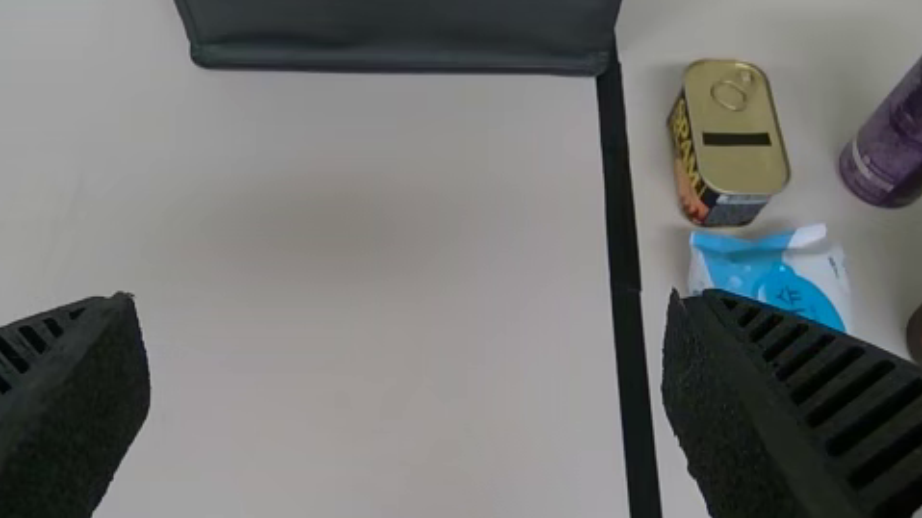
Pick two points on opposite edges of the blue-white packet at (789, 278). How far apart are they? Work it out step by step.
True span ≈ 8.4 cm
Edges: (690, 278), (845, 278)
Span in pixels = 845 - 690 = 155 px
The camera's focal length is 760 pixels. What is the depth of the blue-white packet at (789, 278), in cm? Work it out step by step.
Depth = focal length * true span / span in pixels = 760 * 8.4 / 155 = 41.2 cm
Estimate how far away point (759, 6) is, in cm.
57.4
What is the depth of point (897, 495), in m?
0.071
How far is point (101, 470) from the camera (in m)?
0.097
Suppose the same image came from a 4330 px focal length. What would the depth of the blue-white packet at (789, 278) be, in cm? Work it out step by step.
Depth = focal length * true span / span in pixels = 4330 * 8.4 / 155 = 234.7 cm
